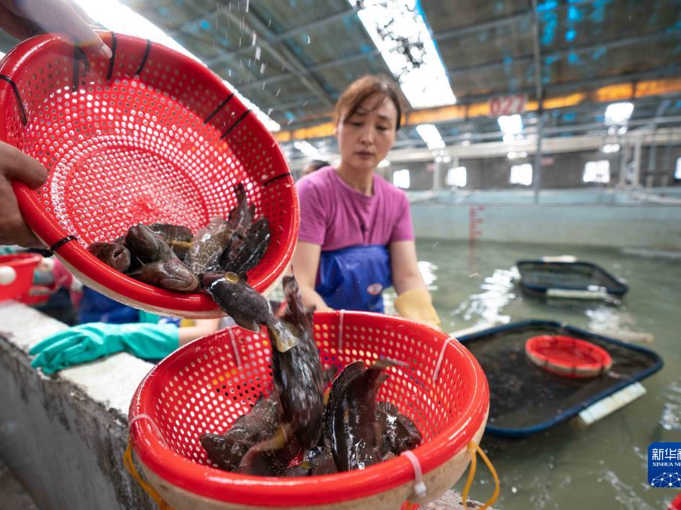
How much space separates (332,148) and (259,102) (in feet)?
21.0

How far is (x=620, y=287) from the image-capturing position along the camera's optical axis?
5.22m

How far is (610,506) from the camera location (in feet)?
5.79

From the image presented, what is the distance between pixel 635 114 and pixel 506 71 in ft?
27.3

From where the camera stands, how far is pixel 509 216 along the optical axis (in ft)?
36.6

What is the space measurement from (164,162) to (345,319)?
3.26 ft

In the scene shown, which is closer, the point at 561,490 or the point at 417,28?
the point at 561,490

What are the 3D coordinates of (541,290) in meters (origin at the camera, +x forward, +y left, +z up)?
(5.32, -2.93, -0.52)

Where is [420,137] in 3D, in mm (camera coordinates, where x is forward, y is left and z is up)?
(18306, -4043, 5995)

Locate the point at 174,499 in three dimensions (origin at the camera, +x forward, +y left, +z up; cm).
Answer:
(62, 29, -43)

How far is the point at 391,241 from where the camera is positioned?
244cm

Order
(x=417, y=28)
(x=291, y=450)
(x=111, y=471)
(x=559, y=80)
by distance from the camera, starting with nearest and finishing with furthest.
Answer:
(x=291, y=450) < (x=111, y=471) < (x=417, y=28) < (x=559, y=80)

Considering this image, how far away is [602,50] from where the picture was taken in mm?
9497

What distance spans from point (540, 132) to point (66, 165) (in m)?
11.7

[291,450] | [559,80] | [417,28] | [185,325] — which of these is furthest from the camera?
[559,80]

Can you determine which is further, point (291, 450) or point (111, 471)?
point (111, 471)

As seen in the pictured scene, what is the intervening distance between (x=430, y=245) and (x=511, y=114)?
4458 mm

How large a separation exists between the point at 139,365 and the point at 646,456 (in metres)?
2.77

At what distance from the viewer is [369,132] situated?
6.76ft

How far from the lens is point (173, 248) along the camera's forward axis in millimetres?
1276

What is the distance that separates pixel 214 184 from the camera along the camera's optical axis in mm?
1558

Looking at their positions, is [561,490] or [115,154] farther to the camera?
[561,490]

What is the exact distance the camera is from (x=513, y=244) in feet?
36.0
